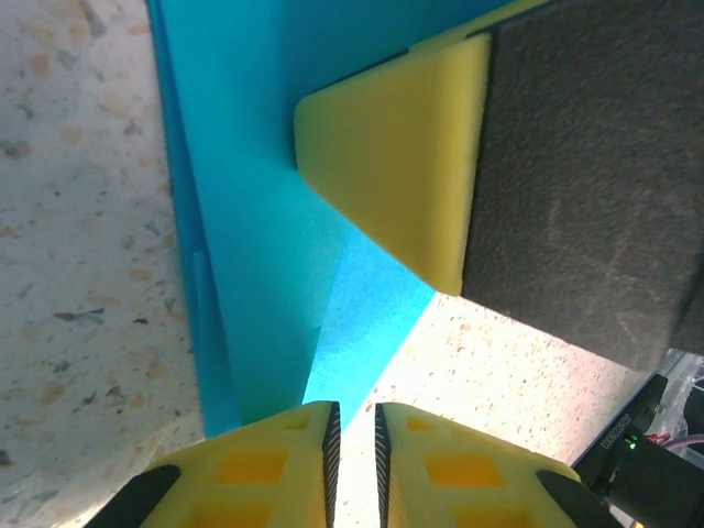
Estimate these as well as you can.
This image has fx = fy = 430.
(1) Pixel (x=110, y=141) — depth? Give it in centimeters. A rough figure will do.
Solution: 6 cm
(2) Which has the larger depth value, pixel (x=196, y=283) or pixel (x=647, y=321)?
Solution: Pixel (x=196, y=283)
(3) Is pixel (x=641, y=502) or is pixel (x=141, y=272) the farther one from the camera?
Solution: Pixel (x=641, y=502)
(4) How far back from the lens is pixel (x=455, y=377)? Give it in centimeters. A rough figure will do.
Solution: 16 cm
(5) How far does pixel (x=666, y=484) lie from the point of view of this shot? Give it in centimeters. A rough figure will do.
Solution: 32 cm
